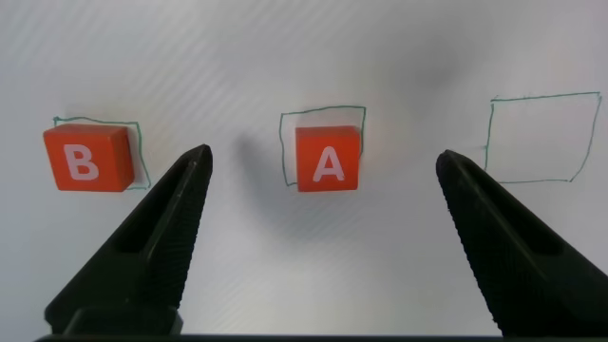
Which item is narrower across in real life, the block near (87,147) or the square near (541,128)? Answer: The block
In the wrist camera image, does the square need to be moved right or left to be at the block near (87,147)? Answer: Left
